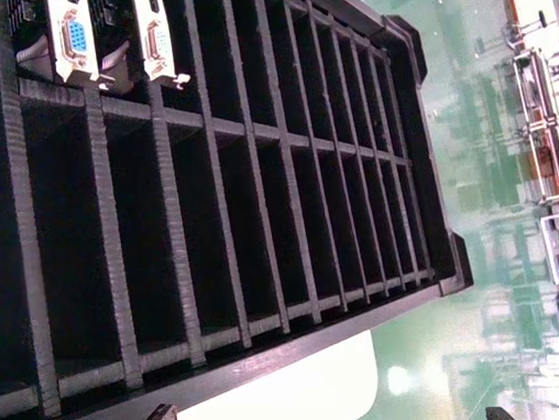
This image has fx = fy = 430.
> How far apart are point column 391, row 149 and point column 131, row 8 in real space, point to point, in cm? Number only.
33.8
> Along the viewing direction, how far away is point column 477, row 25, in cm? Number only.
484.6
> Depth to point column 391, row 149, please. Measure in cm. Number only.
50.3
